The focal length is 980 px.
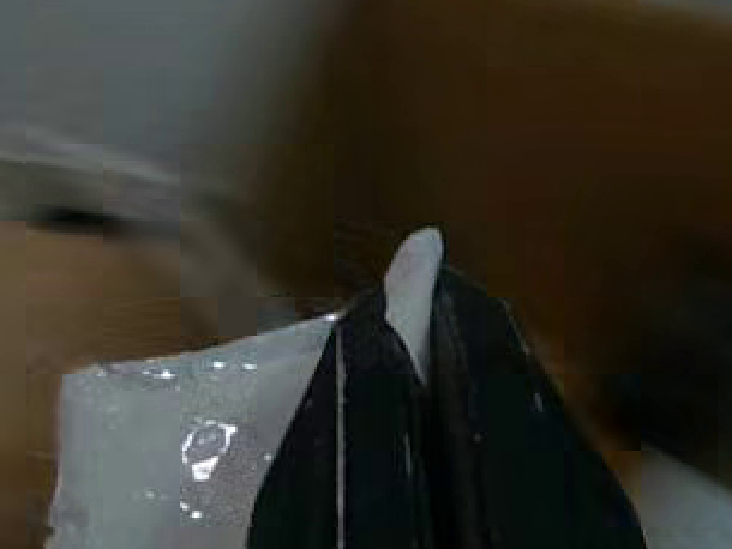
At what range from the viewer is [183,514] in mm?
112

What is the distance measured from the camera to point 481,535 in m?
0.073

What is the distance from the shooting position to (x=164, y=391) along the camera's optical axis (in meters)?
0.115

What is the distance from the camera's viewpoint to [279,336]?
0.122 m

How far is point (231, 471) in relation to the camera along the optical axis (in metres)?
0.114

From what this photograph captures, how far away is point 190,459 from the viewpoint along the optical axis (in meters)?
0.113

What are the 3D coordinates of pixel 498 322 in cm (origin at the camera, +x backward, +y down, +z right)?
(-9.8, 0.5, 1.3)

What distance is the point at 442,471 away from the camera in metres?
0.083

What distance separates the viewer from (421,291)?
0.103 metres

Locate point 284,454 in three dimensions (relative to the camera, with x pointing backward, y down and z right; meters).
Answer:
(-0.082, 0.015, -0.007)

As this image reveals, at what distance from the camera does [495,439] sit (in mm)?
80
